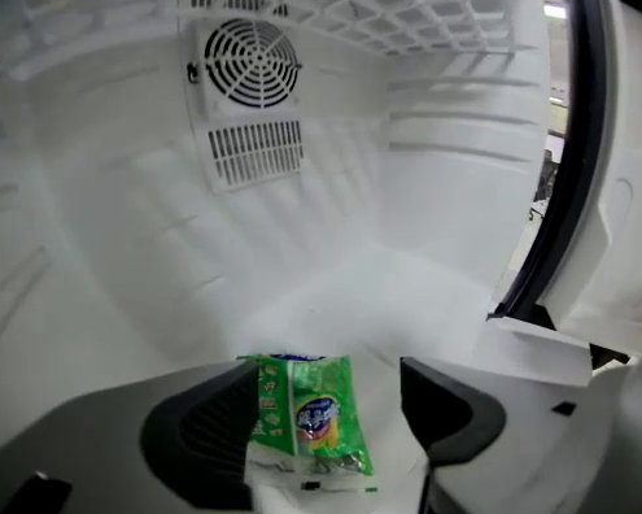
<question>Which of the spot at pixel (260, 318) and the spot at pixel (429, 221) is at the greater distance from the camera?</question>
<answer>spot at pixel (429, 221)</answer>
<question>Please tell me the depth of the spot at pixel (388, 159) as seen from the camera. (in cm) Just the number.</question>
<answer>25</answer>
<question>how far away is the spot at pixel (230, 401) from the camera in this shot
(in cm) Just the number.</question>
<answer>7</answer>
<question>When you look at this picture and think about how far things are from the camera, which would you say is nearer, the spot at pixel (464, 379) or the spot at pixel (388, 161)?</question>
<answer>spot at pixel (464, 379)</answer>
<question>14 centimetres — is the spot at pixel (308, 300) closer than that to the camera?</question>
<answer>no</answer>
